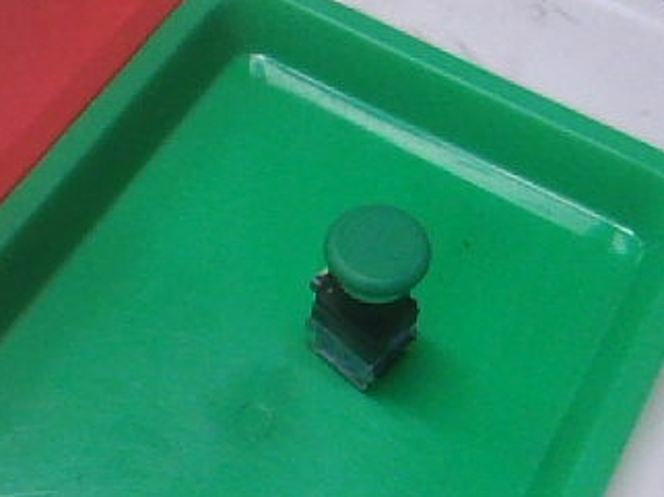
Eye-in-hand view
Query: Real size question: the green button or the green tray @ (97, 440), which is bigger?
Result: green tray
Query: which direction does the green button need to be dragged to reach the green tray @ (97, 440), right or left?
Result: left
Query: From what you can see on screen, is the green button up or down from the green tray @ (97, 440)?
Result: up
